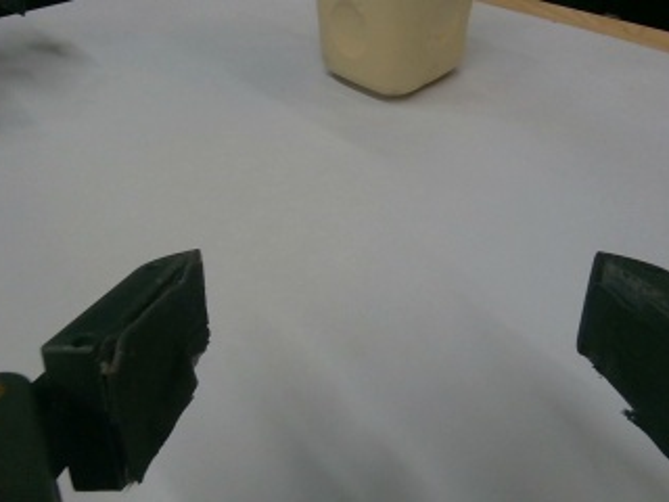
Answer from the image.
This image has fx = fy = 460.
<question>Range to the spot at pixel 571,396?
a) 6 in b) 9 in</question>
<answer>a)</answer>
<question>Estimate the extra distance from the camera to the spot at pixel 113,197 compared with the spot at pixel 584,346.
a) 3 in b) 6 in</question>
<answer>b)</answer>
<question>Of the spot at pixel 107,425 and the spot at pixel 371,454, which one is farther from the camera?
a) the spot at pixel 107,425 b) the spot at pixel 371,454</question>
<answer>b)</answer>
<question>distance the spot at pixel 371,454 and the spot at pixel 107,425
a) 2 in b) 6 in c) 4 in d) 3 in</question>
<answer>c)</answer>
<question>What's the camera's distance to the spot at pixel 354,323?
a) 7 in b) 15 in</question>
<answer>a)</answer>
